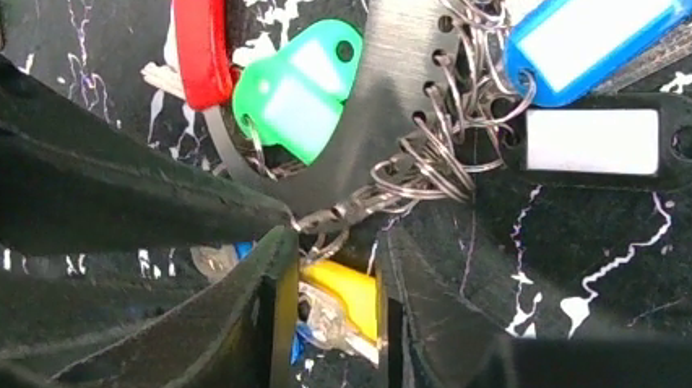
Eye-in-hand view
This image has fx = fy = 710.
Answer: to be horizontally centred in the photo, the white tag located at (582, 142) moves left.
Moving the white tag over to the green key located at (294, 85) requires a horizontal shift in the frame to the left.
